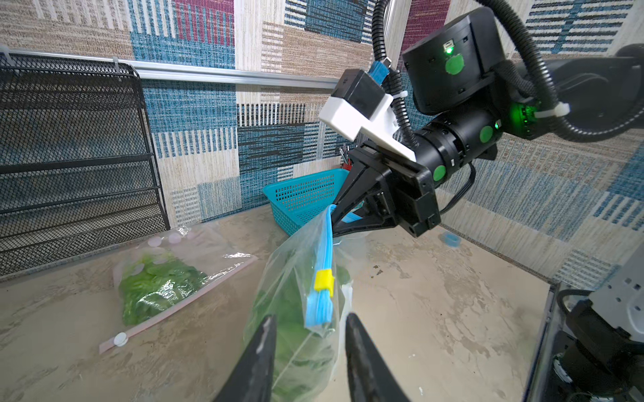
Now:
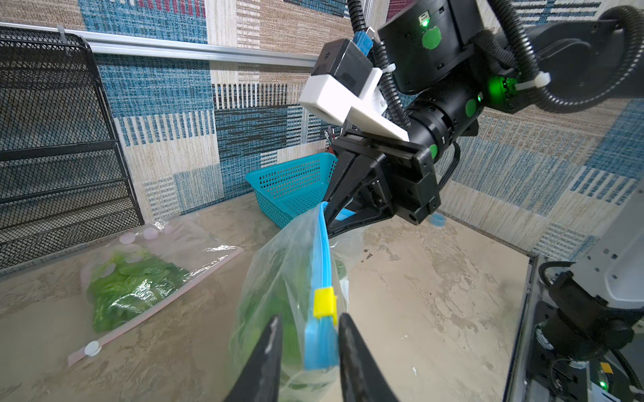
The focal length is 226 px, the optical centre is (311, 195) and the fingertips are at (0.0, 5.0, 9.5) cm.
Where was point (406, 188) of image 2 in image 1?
[408, 203]
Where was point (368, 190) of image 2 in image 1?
[374, 200]
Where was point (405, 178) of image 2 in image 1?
[407, 194]
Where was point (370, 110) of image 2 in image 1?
[380, 131]
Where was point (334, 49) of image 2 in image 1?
[351, 77]
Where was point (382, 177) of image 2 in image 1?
[386, 190]
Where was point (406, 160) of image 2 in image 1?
[408, 178]
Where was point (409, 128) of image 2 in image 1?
[417, 148]
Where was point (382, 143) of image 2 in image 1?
[392, 159]
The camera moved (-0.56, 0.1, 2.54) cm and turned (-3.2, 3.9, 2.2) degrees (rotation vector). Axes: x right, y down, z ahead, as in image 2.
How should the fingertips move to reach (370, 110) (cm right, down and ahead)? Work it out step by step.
Match in image 1: (380, 131)
Lens distortion: small
Without the rotation = (380, 131) rotated by (3.2, -3.9, -2.2) degrees = (362, 116)
Disparity in x = 362 − 370 = -8 px, too small to triangulate
Estimated depth ≈ 16.3 cm
Right of the camera ≈ 4.3 cm
Down from the camera ≈ -5.7 cm
From the fingertips = (right, down, depth) − fingertips = (4.3, -5.7, 16.3) − (0.0, 5.0, 9.5) = (4.3, -10.7, 6.8) cm
Between the fingers? no
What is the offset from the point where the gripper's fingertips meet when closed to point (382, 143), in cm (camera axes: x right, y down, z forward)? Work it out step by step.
Match in image 1: (392, 159)
Lens distortion: small
Without the rotation = (392, 159) rotated by (3.2, -3.9, -2.2) degrees = (374, 144)
Disparity in x = 374 − 382 = -8 px, too small to triangulate
Estimated depth ≈ 19.5 cm
Right of the camera ≈ 6.2 cm
Down from the camera ≈ -4.2 cm
From the fingertips = (right, down, depth) − fingertips = (6.2, -4.2, 19.5) − (0.0, 5.0, 9.5) = (6.2, -9.2, 10.0) cm
Between the fingers? no
